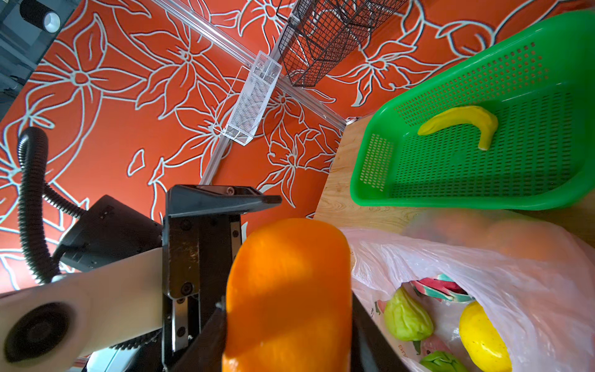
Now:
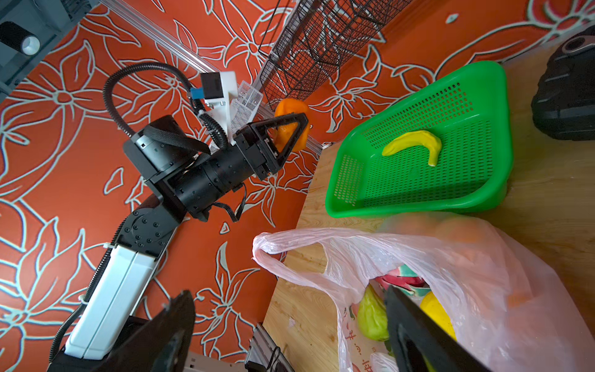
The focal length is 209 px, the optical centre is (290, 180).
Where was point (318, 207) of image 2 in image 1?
[341, 189]
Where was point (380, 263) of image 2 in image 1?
[416, 267]
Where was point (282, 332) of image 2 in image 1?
hidden
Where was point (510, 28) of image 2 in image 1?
out of view
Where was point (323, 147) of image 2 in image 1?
[348, 123]
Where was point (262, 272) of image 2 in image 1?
hidden
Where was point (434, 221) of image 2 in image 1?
[486, 220]
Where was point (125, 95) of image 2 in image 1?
[139, 73]
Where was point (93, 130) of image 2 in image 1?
[111, 111]
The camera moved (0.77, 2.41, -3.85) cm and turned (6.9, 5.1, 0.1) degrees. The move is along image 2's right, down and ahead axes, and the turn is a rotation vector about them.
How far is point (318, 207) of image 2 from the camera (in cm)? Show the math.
Match in image 1: (341, 189)
Lens distortion: small
Without the rotation = (341, 189) rotated by (-6.9, -5.1, -0.1) degrees = (322, 214)
Shift in y = 214 - 207 = 7 px, too small to triangulate
Estimated depth ≈ 77.5 cm
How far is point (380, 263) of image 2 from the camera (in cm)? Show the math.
Match in image 1: (416, 267)
Lens distortion: small
Without the rotation = (416, 267) rotated by (-6.9, -5.1, -0.1) degrees = (398, 293)
Shift in y = 293 - 263 = 30 px
Pixels from centre = 293 - 180 = 113 px
Depth = (focal length · move down - pixels from centre · move ahead) / shift = (209 · 2.41 - 113 · (-3.85)) / 30 = (503.69 - (-435.05)) / 30 = 938.74 / 30 = 31.3 cm
